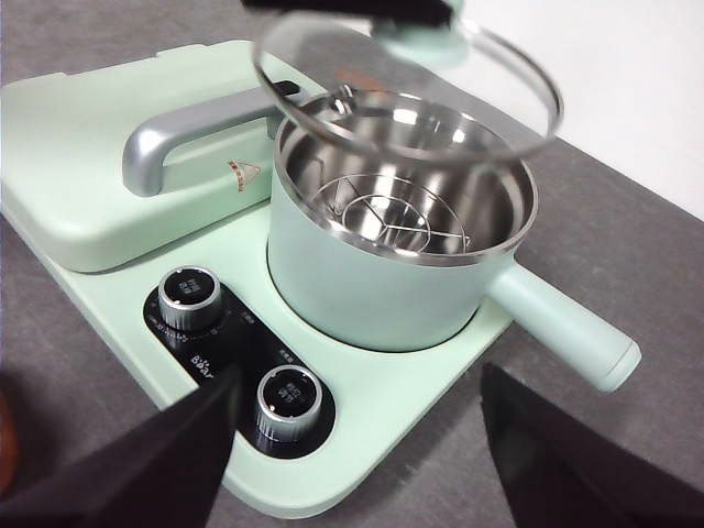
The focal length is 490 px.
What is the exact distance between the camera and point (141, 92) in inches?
14.75

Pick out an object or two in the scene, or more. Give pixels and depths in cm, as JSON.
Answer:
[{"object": "small red-and-white triangular sticker", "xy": [243, 172], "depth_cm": 33.9}, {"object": "griddle cover", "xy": [99, 165], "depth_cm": 31.1}, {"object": "small steamer", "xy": [384, 265], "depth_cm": 24.6}]

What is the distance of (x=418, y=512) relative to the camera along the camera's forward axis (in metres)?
0.298

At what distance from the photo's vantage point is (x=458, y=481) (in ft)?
1.035

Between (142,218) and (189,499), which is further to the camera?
(142,218)

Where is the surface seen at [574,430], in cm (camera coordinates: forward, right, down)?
(8.8, 3.8, 3.0)

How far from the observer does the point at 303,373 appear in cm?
25.9

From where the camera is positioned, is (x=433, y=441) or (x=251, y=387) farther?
(x=433, y=441)

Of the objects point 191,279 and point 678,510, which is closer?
point 678,510

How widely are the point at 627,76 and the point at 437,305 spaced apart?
1.576ft

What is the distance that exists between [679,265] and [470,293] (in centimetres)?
36.4

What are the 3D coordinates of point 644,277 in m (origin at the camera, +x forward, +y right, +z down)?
(0.495, 0.281, 0.015)

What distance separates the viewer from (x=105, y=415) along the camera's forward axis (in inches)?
11.81

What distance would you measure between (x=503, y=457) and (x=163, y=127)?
10.17 inches

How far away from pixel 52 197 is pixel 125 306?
7.6 centimetres

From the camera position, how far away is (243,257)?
0.331m

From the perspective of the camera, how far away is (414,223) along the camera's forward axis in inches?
13.59

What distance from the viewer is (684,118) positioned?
0.565m
